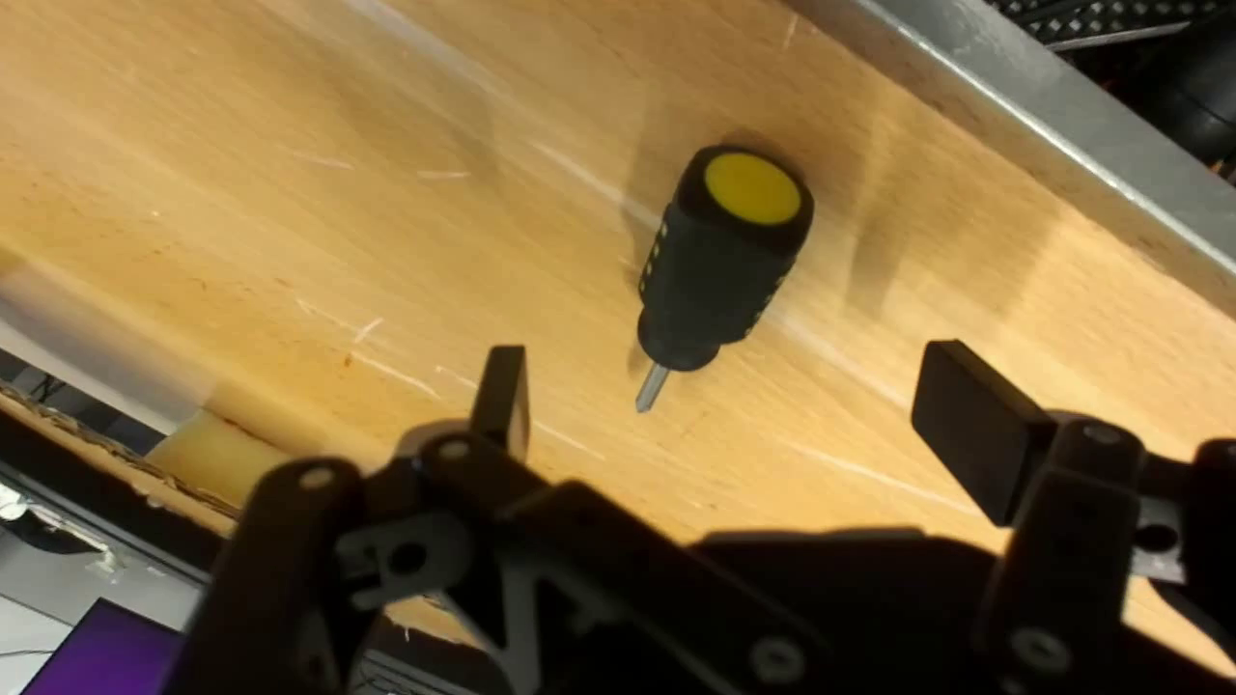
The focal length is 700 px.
the screwdriver measured width (mm): 29
the screwdriver distance to camera (mm): 149
